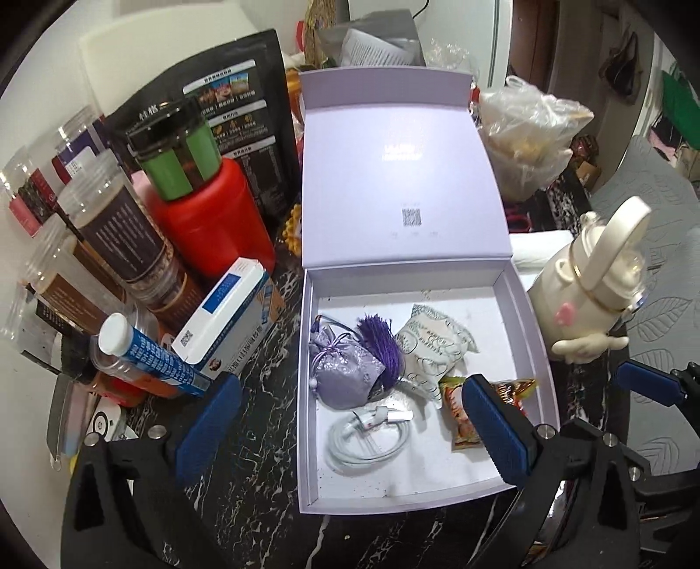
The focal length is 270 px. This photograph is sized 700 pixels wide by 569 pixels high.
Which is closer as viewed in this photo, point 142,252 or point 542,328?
point 142,252

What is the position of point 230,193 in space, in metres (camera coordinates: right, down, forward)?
(-0.108, -0.094, 0.218)

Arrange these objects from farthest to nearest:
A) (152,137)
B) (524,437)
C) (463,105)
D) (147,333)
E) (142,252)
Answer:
(463,105)
(147,333)
(142,252)
(152,137)
(524,437)

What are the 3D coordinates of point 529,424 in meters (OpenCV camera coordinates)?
(0.060, 0.043, 0.067)

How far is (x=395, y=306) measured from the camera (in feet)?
0.957

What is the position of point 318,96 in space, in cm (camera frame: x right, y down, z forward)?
(-3.9, -25.5, 27.4)

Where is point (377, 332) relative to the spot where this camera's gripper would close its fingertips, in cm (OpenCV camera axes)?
(2.7, 0.0, 12.2)

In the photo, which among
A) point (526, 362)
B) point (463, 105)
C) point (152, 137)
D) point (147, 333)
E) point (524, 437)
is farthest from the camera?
point (463, 105)

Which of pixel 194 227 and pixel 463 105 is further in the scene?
pixel 463 105

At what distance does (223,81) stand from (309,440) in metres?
0.373

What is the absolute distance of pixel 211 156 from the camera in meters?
0.188

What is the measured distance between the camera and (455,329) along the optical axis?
0.746ft

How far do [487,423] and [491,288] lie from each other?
0.247 meters

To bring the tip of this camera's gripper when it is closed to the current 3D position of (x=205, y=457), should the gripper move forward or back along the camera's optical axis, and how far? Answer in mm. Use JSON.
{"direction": "back", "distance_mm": 61}

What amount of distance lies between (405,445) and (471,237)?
0.707 ft

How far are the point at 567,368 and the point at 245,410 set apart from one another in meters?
0.371

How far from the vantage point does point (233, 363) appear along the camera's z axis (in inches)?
9.90

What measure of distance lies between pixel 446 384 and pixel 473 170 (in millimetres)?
235

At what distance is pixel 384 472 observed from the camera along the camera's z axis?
20.5 cm

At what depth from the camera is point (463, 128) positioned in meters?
0.270

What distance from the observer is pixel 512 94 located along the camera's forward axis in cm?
24.1

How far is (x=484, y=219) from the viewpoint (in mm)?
254

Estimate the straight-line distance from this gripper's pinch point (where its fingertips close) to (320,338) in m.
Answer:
0.115

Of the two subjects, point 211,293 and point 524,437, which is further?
point 211,293

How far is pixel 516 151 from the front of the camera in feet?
0.945

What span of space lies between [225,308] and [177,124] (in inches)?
6.44

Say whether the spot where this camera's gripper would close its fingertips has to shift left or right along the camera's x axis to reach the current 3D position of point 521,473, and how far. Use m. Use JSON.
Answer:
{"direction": "right", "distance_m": 0.051}
